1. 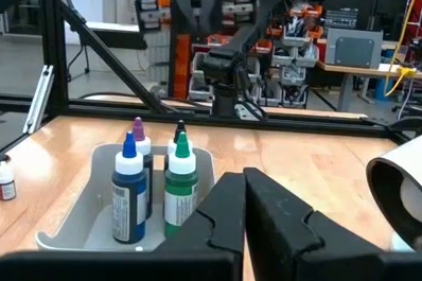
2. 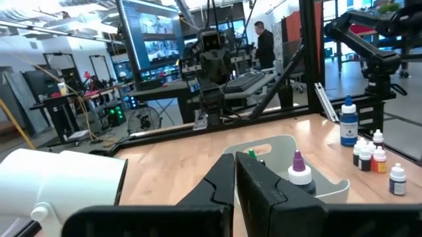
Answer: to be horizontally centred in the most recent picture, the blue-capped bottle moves left.
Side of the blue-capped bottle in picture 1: left.
